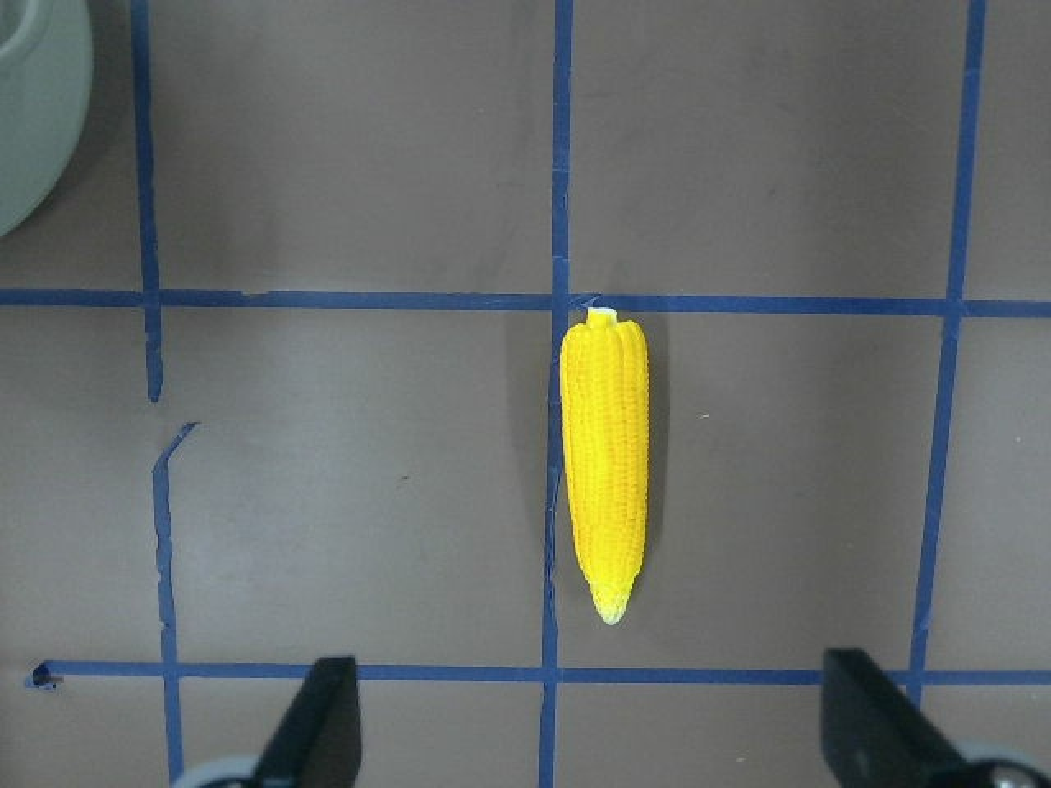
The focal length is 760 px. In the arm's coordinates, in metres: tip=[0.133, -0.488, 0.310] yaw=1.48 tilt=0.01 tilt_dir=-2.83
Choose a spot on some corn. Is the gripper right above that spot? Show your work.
Corn: pixel (606, 468)
Where the gripper would land: (552, 446)
Gap right in the picture: about 0.030 m
Gap up in the picture: about -0.006 m
Picture right, in the arm's axes = (cos(yaw), sin(yaw)) = (cos(1.48), sin(1.48)) = (0.091, 0.996)
Picture up, in the arm's axes = (-sin(yaw), cos(yaw)) = (-0.996, 0.091)
Move = gap right * picture right + gap up * picture up = 0.030 * (0.091, 0.996) + (-0.006) * (-0.996, 0.091) = (0.009, 0.029) m
New position = tip + move = (0.133, -0.488) + (0.009, 0.029) = (0.142, -0.459) m
Length of the move = sqrt(0.009^2 + 0.029^2) = 0.030 m
Lined up (within 0.02 m)? 0.030 >= 0.02, so no
